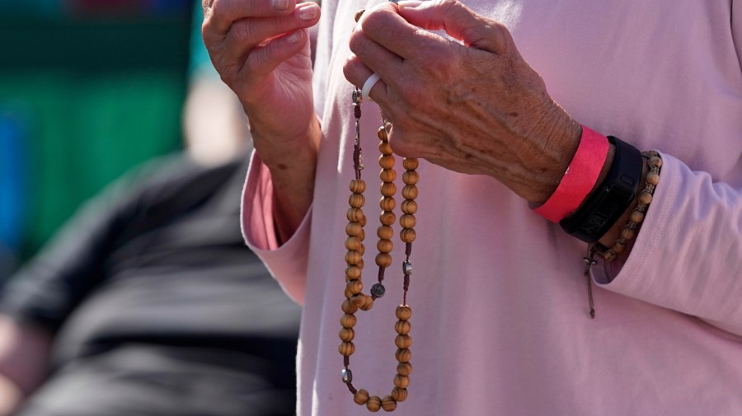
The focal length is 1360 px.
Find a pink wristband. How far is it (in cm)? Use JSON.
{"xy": [577, 177], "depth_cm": 90.7}
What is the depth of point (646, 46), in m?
0.928
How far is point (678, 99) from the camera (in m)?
0.927
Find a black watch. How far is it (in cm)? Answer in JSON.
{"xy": [608, 196], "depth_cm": 90.6}
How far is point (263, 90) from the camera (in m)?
0.999
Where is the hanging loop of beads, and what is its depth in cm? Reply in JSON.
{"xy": [382, 262], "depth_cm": 96.2}
